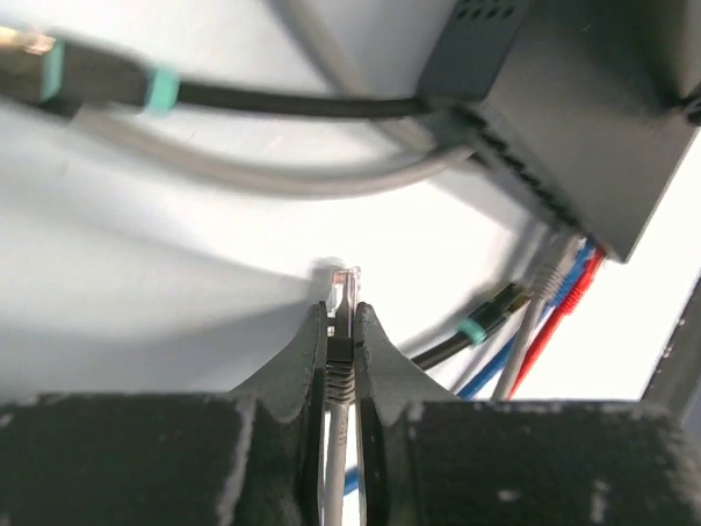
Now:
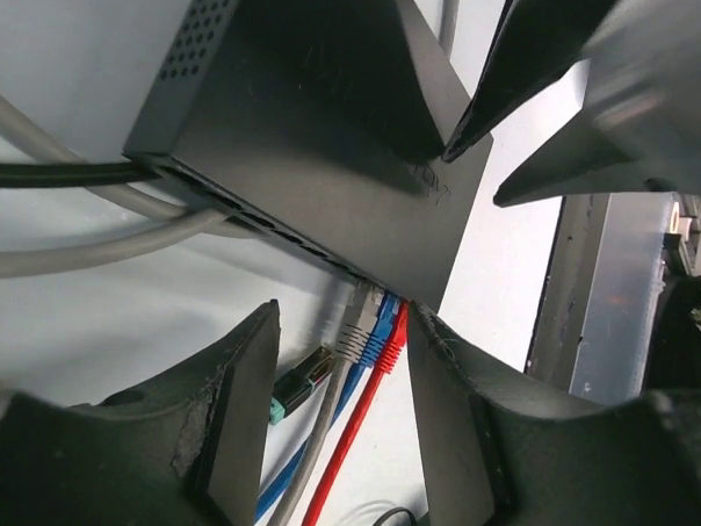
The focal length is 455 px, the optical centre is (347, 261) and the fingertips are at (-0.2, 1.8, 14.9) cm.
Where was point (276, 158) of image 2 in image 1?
[552, 102]
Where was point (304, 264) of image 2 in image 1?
[512, 202]
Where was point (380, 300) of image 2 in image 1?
[583, 244]
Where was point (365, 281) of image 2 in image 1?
[572, 225]
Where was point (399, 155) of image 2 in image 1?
[641, 103]
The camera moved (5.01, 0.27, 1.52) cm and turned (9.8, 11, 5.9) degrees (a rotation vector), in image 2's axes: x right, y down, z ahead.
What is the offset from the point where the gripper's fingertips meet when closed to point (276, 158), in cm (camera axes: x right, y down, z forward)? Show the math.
Same point in image 1: (552, 102)
Lens distortion: small
Without the rotation = (552, 102) rotated by (-9.8, -11, -5.9) degrees = (436, 178)
Disparity in x = 436 − 276 = 160 px
Pixels from centre = 436 − 347 = 89 px
Depth = (focal length × move right − pixels from centre × move ahead) ÷ disparity = (455 × 5.01 − 89 × 1.52) ÷ 160 = (2279.55 − 135.28) ÷ 160 = 2144.27 ÷ 160 = 13.4 cm
Right of the camera = (x − centre x) × depth ÷ focal length = (276 − 347) × 13.4 ÷ 455 = -2.1 cm
Down from the camera = (y − centre y) × depth ÷ focal length = (158 − 261) × 13.4 ÷ 455 = -3.0 cm
Offset = (right, down, depth) − fingertips = (-2.1, -3.0, 13.4) − (-0.2, 1.8, 14.9) = (-1.9, -4.8, -1.5) cm
Between the fingers? no
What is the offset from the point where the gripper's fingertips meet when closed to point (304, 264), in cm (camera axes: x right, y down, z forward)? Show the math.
Same point in image 1: (512, 202)
Lens distortion: small
Without the rotation = (512, 202) rotated by (-9.8, -11, -5.9) degrees = (415, 270)
Disparity in x = 415 − 304 = 111 px
Pixels from centre = 415 − 347 = 68 px
Depth = (focal length × move right − pixels from centre × move ahead) ÷ disparity = (455 × 5.01 − 68 × 1.52) ÷ 111 = (2279.55 − 103.36) ÷ 111 = 2176.19 ÷ 111 = 19.6 cm
Right of the camera = (x − centre x) × depth ÷ focal length = (304 − 347) × 19.6 ÷ 455 = -1.9 cm
Down from the camera = (y − centre y) × depth ÷ focal length = (264 − 261) × 19.6 ÷ 455 = 0.1 cm
Offset = (right, down, depth) − fingertips = (-1.9, 0.1, 19.6) − (-0.2, 1.8, 14.9) = (-1.7, -1.7, 4.7) cm
Between the fingers? no
